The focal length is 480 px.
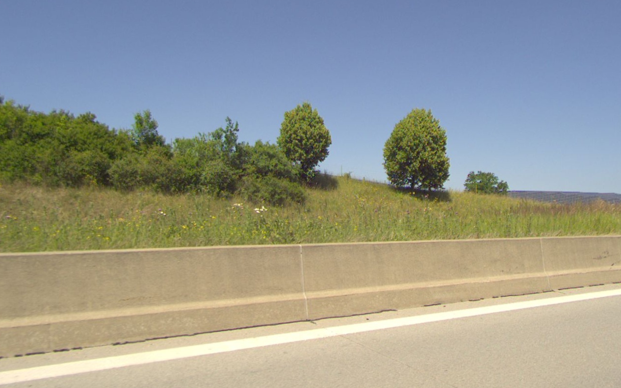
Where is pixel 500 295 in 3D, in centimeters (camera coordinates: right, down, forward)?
(304, 156, 773)

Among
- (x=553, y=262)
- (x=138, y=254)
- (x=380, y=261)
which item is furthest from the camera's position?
(x=553, y=262)

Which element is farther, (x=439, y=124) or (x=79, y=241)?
(x=439, y=124)

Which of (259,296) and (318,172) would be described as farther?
(318,172)

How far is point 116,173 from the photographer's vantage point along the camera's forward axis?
3102 cm

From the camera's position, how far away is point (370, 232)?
299 inches

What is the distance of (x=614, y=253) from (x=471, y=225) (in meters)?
3.75

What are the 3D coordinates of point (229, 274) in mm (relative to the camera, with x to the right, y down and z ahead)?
(-960, 926, 5745)

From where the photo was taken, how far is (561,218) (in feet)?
39.3

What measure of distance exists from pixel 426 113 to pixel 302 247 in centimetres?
4138

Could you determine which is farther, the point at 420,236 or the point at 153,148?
the point at 153,148

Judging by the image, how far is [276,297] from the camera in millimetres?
5973

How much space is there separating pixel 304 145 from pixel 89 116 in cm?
1657

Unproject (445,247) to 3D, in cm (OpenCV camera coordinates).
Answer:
(213, 82, 759)

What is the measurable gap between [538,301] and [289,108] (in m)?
35.3

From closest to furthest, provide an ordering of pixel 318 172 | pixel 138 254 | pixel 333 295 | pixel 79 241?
pixel 138 254 < pixel 79 241 < pixel 333 295 < pixel 318 172

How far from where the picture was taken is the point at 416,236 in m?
7.50

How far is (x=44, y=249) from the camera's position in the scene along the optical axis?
15.7 ft

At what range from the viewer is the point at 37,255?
4.74 meters

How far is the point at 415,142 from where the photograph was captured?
1725 inches

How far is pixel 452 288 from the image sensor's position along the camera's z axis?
7.47m

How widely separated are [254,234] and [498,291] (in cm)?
425

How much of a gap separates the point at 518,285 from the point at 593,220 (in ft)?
10.8
